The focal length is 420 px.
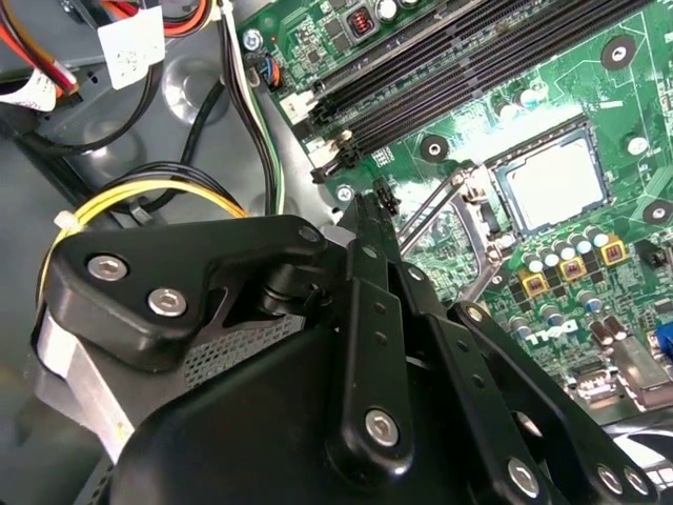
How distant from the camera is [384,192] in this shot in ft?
0.600

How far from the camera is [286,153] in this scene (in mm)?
192

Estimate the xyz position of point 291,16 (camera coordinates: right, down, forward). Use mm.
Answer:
(-17, -89, 158)

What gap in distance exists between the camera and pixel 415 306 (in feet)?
0.360

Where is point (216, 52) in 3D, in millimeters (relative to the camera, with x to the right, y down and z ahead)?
(-51, -84, 176)

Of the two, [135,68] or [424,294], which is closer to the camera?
[135,68]

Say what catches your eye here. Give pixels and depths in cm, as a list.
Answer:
- green motherboard (473, 117): 17.1 cm
- cpu (553, 183): 17.6 cm
- black socket (535, 147): 17.2 cm

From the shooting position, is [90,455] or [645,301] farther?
[645,301]

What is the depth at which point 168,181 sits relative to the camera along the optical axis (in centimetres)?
14.1

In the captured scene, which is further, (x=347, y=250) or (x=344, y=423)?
(x=347, y=250)

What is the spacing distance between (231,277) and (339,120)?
9.8cm

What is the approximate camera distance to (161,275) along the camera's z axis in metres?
0.076

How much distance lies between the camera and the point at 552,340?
0.739 ft

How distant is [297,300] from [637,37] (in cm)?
15.9

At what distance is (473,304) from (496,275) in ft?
0.292

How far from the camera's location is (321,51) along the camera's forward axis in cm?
16.2

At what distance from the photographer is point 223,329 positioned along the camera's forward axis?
0.321 ft

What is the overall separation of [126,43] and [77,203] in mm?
133
